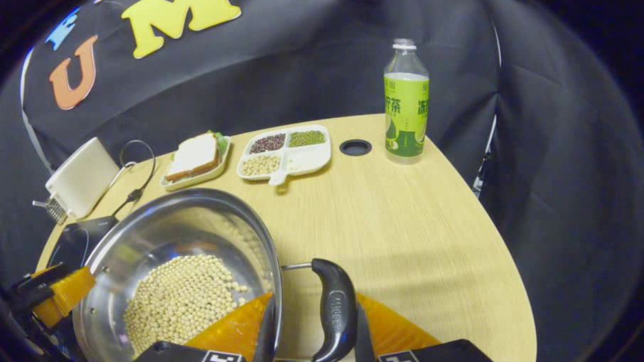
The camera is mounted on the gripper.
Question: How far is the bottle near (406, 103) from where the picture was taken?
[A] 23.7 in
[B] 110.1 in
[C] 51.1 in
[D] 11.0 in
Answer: D

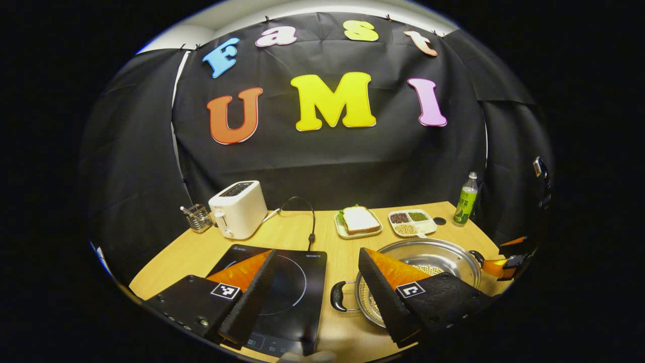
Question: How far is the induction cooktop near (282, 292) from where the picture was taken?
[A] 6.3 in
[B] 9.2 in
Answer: B

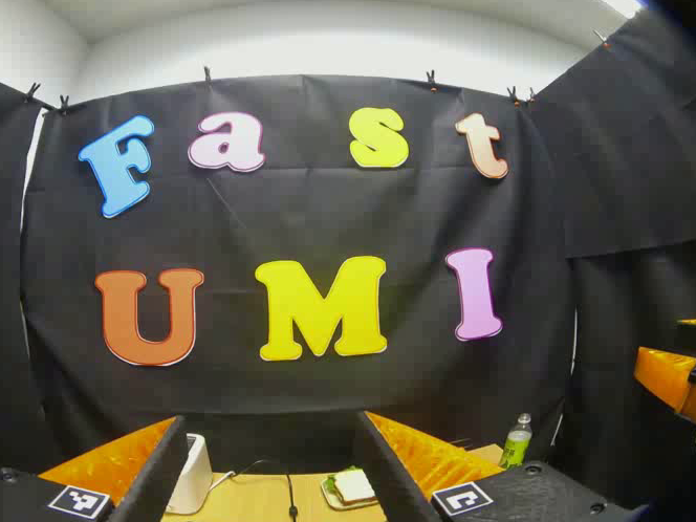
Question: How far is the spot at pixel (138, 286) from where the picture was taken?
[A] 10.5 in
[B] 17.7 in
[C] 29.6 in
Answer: C

